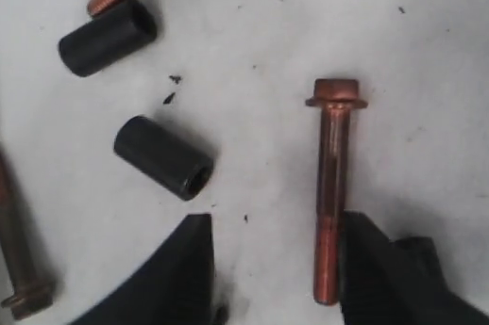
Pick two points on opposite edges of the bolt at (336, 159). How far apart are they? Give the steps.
True span ~ 7.6 cm
Opposite edges: (336, 78), (336, 303)
Apparent span = 303 - 78 = 225 px
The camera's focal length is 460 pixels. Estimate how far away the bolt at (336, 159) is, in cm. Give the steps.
Distance = focal length * true span / apparent span = 460 * 7.6 / 225 = 15.5 cm
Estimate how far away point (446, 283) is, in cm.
15.3
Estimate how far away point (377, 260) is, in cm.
9.0
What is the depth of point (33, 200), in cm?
20.6
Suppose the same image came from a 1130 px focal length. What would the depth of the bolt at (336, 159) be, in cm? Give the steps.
Distance = focal length * true span / apparent span = 1130 * 7.6 / 225 = 38.2 cm
